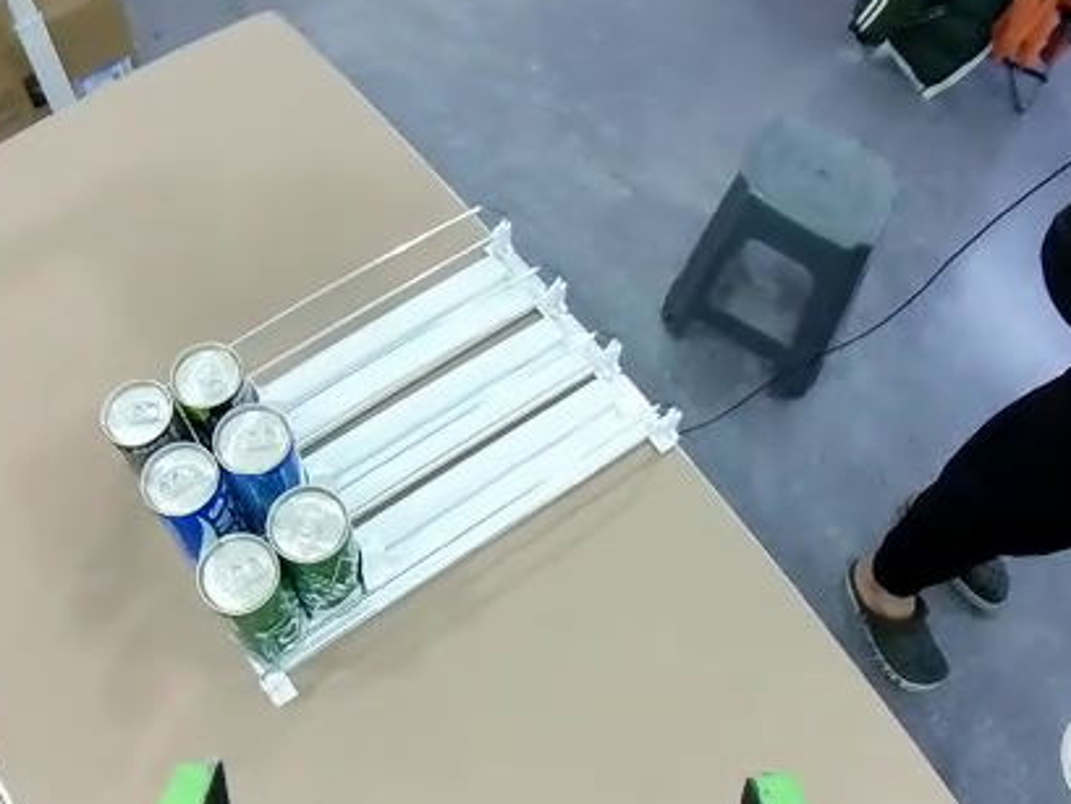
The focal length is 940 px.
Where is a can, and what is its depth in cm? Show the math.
Location: (239, 577)
Endpoints: (226, 619), (279, 569)
Apparent size = √((279 − 226)² + (619 − 569)²) = 73 px
Physical size ≈ 4.5 cm
Distance = focal length × physical size ÷ apparent size = 940 × 4.5 ÷ 73 = 57.9 cm
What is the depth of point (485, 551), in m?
0.72
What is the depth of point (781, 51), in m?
2.15
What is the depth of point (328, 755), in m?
0.67
